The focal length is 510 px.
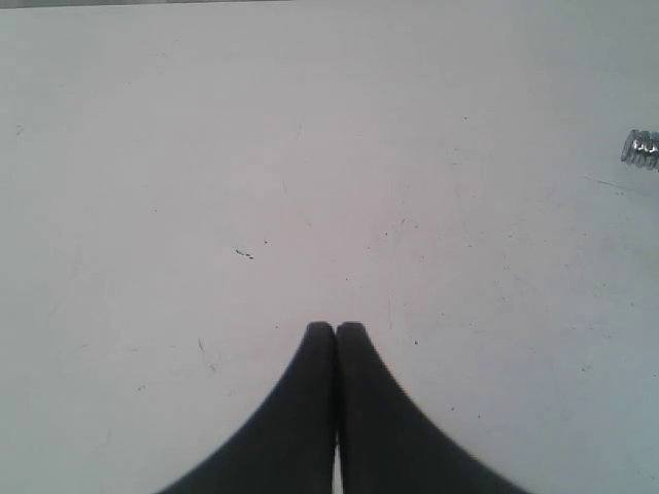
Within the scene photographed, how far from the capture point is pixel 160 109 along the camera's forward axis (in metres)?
0.463

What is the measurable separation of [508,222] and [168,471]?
0.823 feet

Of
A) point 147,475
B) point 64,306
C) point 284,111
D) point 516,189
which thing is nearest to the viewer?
point 147,475

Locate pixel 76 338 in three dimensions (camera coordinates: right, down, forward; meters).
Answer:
(-0.136, 0.062, 0.277)

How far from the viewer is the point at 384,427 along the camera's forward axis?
7.9cm

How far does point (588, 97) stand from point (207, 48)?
15.37 inches

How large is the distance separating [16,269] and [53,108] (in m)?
0.209

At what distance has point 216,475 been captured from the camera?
0.069m

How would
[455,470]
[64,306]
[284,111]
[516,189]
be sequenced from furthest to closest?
[284,111] > [516,189] > [64,306] > [455,470]

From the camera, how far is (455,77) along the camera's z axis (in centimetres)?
50.2

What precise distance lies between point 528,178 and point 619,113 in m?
0.141

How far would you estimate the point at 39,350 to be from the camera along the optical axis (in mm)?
272

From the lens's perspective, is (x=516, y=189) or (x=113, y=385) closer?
(x=113, y=385)

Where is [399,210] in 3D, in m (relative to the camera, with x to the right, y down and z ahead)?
(0.050, -0.010, 0.353)

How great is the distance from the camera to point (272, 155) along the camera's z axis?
406 mm

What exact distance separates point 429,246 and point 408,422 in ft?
0.827

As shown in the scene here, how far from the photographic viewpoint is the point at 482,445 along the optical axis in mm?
230

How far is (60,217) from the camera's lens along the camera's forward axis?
35.1 cm

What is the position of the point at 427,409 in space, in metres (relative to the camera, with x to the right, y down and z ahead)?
(0.048, 0.088, 0.243)

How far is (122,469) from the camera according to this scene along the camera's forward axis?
0.739 ft

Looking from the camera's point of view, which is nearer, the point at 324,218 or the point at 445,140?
the point at 324,218

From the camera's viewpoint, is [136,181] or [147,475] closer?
[147,475]

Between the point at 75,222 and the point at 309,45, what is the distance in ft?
1.083
